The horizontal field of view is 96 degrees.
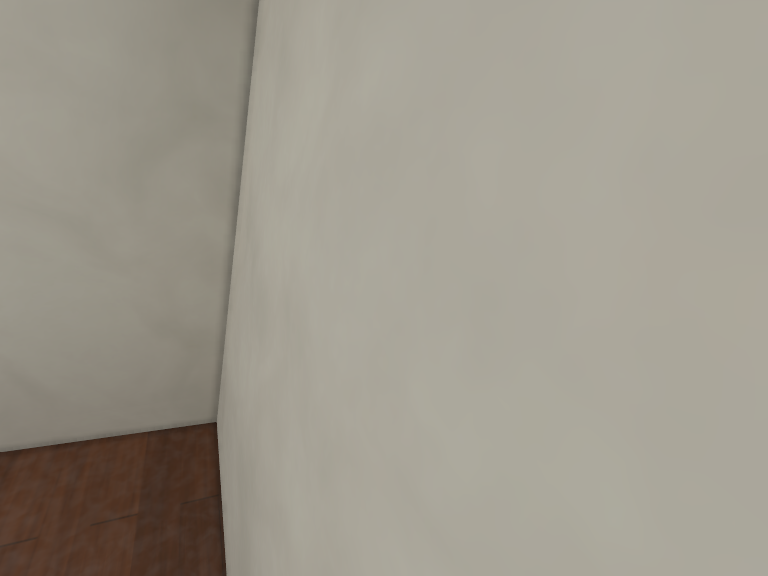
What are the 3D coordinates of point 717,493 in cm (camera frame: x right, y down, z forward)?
(11.6, 7.2, 12.1)

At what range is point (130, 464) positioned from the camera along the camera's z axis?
147.4 centimetres

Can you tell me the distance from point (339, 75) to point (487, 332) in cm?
40.2

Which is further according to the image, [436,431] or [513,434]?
[436,431]

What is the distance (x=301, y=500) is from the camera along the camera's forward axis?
523 millimetres

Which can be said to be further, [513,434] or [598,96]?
[513,434]

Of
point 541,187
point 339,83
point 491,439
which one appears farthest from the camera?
point 339,83

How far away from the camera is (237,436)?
3.677 feet

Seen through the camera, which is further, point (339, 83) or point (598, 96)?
point (339, 83)

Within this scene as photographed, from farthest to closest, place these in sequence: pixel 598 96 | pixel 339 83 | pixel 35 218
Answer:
1. pixel 35 218
2. pixel 339 83
3. pixel 598 96

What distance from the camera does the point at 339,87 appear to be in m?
0.448

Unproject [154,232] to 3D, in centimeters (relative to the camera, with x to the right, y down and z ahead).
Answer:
(-81.8, -19.8, 123.7)

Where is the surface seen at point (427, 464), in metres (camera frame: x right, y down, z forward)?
(0.033, 0.133, 0.262)

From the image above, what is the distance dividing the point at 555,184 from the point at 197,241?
138.9 cm

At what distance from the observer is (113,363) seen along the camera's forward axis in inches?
55.16

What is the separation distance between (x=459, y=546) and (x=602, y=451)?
132 millimetres

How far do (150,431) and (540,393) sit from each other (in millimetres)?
1965

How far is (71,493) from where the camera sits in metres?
1.324

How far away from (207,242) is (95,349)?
0.605 metres

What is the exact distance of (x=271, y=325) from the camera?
0.745 m

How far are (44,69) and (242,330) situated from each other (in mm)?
879

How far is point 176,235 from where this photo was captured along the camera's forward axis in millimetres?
1272

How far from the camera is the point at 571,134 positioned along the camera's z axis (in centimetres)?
17.2
